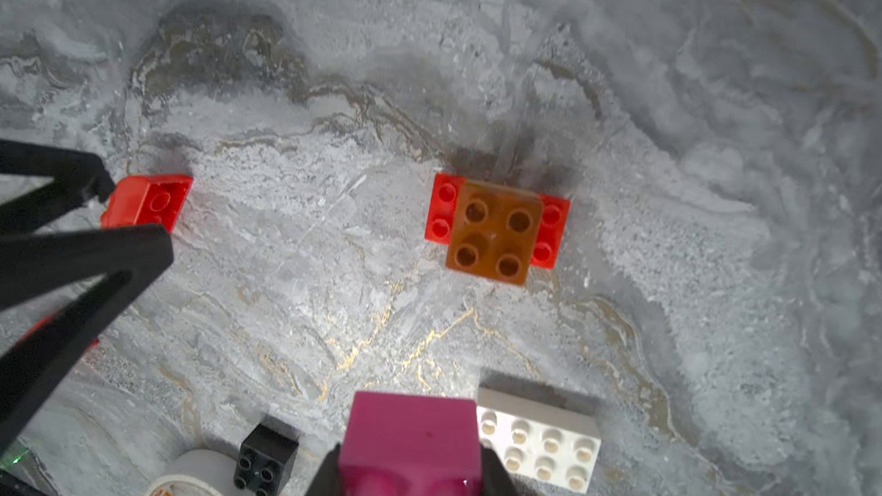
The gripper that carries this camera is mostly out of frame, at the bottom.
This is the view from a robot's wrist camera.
fingers-to-pink lego brick @ (411,471) vertical offset, gripper frame ... 1.0 centimetres up
